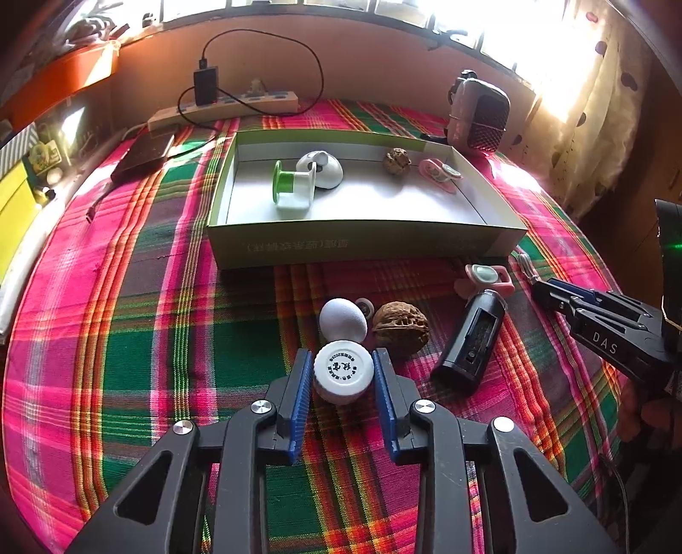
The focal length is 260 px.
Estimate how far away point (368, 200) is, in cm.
21.4
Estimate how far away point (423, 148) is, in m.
0.25
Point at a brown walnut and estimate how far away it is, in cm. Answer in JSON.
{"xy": [401, 326], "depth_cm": 12.1}
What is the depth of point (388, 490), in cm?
9.4
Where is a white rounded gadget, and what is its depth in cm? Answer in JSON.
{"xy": [324, 168], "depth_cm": 20.5}
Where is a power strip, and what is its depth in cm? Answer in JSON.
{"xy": [226, 107], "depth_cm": 30.6}
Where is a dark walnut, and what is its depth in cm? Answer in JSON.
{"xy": [397, 161], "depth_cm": 22.7}
